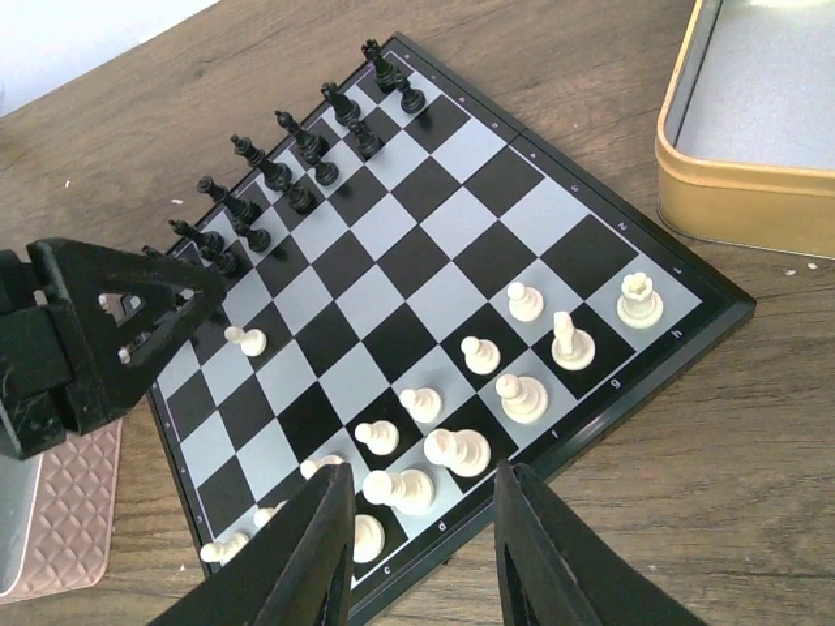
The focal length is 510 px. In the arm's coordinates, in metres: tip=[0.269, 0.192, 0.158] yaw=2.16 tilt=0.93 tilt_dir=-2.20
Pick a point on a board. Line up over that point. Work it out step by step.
Board: pixel (369, 286)
Where the gripper would land: (569, 519)
Gap right in the picture ≈ -0.090 m
Gap up in the picture ≈ 0.119 m
Picture right, in the arm's axes = (cos(yaw), sin(yaw)) = (cos(2.16), sin(2.16)) = (-0.556, 0.831)
Picture up, in the arm's axes = (-sin(yaw), cos(yaw)) = (-0.831, -0.556)
Move = gap right × picture right + gap up × picture up = -0.090 × (-0.556, 0.831) + 0.119 × (-0.831, -0.556) = (-0.049, -0.141) m
Goal = tip + move = (0.269, 0.192) + (-0.049, -0.141) = (0.220, 0.051) m
Distance to move = √((-0.049)² + (-0.141)²) = 0.149 m
Lined up to begin with (within 0.02 m)? 0.149 ≥ 0.02, so no
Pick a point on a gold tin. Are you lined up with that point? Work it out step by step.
Gold tin: pixel (746, 120)
Where the gripper would land: (569, 519)
Gap right in the picture ≈ 0.103 m
Gap up in the picture ≈ 0.172 m
Picture right, in the arm's axes = (cos(yaw), sin(yaw)) = (cos(2.16), sin(2.16)) = (-0.556, 0.831)
Picture up, in the arm's axes = (-sin(yaw), cos(yaw)) = (-0.831, -0.556)
Move = gap right × picture right + gap up × picture up = 0.103 × (-0.556, 0.831) + 0.172 × (-0.831, -0.556) = (-0.200, -0.010) m
Goal = tip + move = (0.269, 0.192) + (-0.200, -0.010) = (0.069, 0.182) m
Distance to move = √((-0.200)² + (-0.010)²) = 0.200 m
Lined up (within 0.02 m)? 0.200 ≥ 0.02, so no
